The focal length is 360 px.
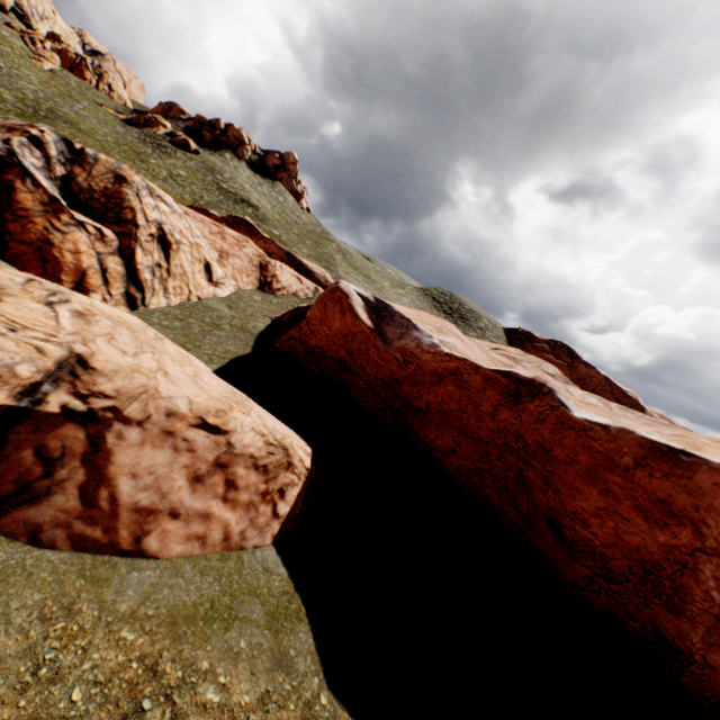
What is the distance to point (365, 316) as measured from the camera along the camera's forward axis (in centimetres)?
1806

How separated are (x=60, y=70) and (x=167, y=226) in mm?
59220

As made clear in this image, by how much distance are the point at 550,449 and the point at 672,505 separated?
3566 mm

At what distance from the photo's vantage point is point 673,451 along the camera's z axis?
10.9 metres

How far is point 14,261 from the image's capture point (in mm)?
14633

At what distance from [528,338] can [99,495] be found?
61436 millimetres

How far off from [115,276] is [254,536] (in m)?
14.5

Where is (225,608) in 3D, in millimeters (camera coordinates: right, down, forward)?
(-3218, 5938, 8617)

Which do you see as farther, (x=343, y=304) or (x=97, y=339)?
(x=343, y=304)

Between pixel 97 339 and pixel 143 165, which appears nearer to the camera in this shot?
pixel 97 339

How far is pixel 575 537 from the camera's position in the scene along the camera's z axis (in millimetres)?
13164

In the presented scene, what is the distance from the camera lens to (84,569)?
8.01m

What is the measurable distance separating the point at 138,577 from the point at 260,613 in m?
2.98

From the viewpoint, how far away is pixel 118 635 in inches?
288

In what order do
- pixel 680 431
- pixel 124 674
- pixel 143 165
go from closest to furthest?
1. pixel 124 674
2. pixel 680 431
3. pixel 143 165

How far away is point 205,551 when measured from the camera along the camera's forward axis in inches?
375

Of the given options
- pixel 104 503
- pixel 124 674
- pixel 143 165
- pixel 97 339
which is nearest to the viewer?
pixel 124 674

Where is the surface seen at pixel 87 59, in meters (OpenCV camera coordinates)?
(-44.55, -49.14, 58.78)

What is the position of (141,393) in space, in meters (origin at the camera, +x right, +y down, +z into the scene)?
(-6.05, 0.92, 9.95)

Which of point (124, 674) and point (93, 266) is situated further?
point (93, 266)

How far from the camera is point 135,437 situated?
31.0 feet

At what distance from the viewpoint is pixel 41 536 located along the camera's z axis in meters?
8.03

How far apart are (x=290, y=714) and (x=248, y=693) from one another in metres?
0.99
